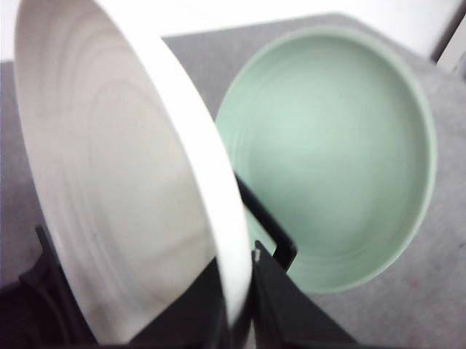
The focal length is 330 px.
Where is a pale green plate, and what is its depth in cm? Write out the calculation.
Position in the image: (325, 125)
Opposite edges: (280, 39), (395, 258)
Span in the image = sqrt((395 - 280)^2 + (258 - 39)^2) = 247 px
Actual span ≈ 19.2 cm
Distance from the camera = focal length * actual span / span in the image = 330 * 19.2 / 247 = 25.7 cm
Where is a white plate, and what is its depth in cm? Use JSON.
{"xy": [136, 187], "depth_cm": 18.2}
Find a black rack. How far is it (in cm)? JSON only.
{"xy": [41, 316], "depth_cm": 24.9}
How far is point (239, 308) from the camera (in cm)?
9.3
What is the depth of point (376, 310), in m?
0.308
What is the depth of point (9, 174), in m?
0.345
